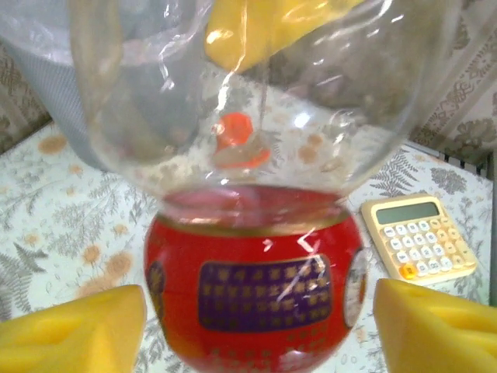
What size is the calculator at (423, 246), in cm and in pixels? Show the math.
Actual size ~ 12.6 cm
Endpoints: (400, 196), (439, 281)
Size in pixels = sqrt((439 - 400)**2 + (281 - 196)**2) = 94 px
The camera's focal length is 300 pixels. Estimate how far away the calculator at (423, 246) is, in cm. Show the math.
Distance = focal length * actual size / size in pixels = 300 * 12.6 / 94 = 40.2 cm
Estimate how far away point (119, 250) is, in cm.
38.5
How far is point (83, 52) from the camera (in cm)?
26.9
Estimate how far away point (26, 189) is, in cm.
42.3
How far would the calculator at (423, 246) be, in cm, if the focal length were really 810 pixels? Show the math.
Distance = focal length * actual size / size in pixels = 810 * 12.6 / 94 = 108.6 cm
